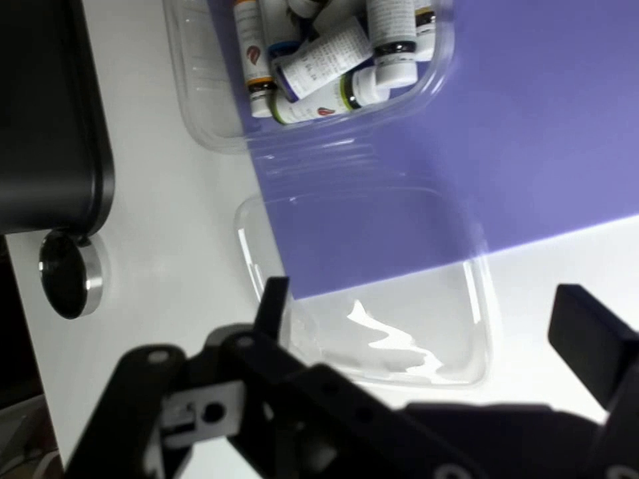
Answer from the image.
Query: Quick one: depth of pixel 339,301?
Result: 34.4 cm
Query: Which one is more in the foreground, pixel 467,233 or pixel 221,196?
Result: Pixel 467,233
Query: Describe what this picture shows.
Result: A gripper is held above a white surface with a purple sheet and clear plastic containers, one of which holds several small bottles.
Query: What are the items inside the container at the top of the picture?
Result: small bottles with white caps
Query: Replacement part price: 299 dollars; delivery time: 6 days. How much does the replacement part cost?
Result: The replacement part costs 299 dollars.
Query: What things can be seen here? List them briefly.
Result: small bottles, clear plastic containers, purple sheet, black object, gripper
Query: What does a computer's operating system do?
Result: It manages the computer's hardware and lets other programs run.
